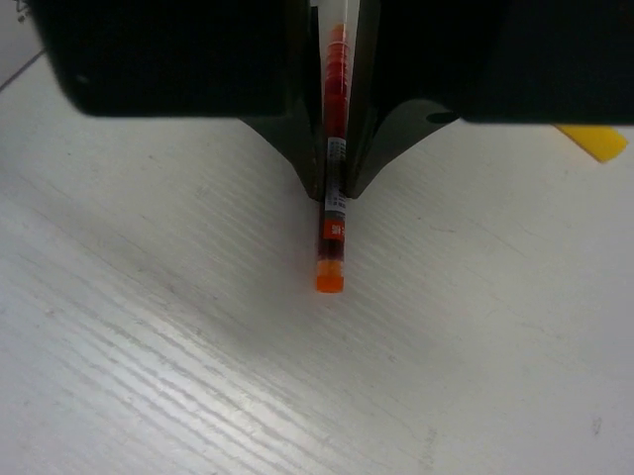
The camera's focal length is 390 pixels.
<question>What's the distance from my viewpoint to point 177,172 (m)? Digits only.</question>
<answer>0.15</answer>
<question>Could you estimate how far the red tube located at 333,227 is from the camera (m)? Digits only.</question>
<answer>0.14</answer>
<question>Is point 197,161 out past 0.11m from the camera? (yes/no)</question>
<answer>yes</answer>
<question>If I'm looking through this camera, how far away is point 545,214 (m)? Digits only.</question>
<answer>0.16</answer>
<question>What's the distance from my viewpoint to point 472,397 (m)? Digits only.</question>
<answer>0.14</answer>
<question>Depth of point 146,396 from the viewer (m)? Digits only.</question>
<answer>0.12</answer>
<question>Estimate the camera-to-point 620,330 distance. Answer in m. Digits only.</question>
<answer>0.15</answer>
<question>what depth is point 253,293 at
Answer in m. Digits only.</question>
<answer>0.14</answer>
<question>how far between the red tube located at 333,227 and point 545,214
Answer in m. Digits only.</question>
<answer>0.09</answer>
